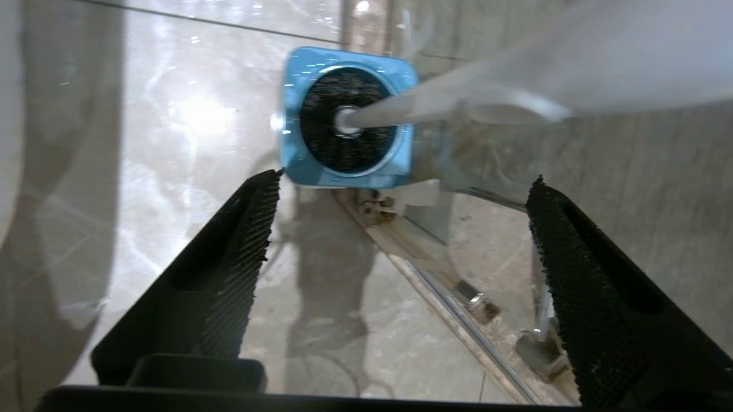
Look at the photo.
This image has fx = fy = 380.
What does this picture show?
Two black gripper fingers are above a shiny tiled floor, with a blue square holder that has dark bristles inside and a long white handle rising from it.
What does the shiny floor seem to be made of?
Glossy stone-like tiles
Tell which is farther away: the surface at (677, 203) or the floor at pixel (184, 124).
surface at (677, 203)
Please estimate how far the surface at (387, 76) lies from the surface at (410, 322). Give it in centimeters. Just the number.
35.9
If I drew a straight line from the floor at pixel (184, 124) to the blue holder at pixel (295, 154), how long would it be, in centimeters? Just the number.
20.4
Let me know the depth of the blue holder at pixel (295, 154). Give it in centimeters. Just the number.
27.3
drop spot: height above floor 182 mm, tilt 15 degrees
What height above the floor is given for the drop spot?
182 mm
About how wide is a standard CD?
About 12 cm
